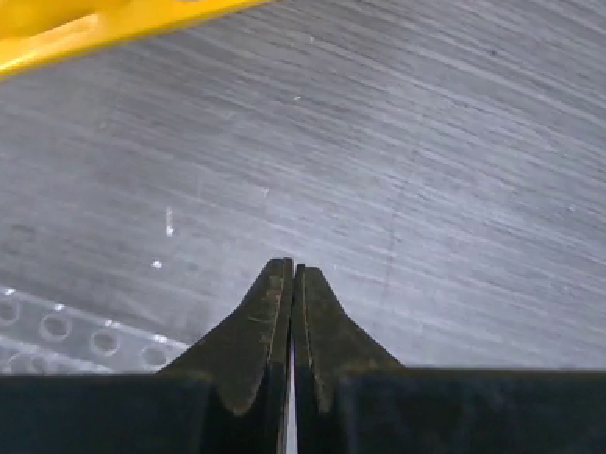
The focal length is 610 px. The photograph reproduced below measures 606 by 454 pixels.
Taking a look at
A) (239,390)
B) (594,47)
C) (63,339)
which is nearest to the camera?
(239,390)

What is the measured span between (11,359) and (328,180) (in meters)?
0.142

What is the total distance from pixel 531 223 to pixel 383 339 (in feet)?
0.234

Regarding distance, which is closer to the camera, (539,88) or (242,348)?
(242,348)

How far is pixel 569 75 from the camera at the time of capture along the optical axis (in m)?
0.202

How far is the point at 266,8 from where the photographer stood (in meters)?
0.189

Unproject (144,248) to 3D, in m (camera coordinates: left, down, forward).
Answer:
(0.057, 0.008, 0.222)

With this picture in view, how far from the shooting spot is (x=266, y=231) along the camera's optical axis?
0.726 feet

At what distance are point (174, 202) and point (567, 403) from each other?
0.191 m

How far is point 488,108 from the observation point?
0.206 m

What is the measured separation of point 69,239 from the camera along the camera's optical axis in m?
0.219

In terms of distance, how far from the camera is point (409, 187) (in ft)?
0.710

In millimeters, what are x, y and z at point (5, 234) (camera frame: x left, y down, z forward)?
(106, 3, 217)

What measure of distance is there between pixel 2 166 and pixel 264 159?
8.9 cm

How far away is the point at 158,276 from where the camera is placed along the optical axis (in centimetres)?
22.7

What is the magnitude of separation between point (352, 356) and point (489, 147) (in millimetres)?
143

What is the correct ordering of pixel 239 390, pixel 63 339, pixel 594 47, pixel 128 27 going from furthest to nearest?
pixel 63 339
pixel 594 47
pixel 128 27
pixel 239 390

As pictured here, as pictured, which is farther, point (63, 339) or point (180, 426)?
point (63, 339)

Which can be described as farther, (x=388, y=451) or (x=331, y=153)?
(x=331, y=153)

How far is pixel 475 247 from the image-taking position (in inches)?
8.96

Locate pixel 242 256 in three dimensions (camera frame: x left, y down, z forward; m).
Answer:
(0.022, 0.011, 0.225)

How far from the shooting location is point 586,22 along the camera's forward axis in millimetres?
195
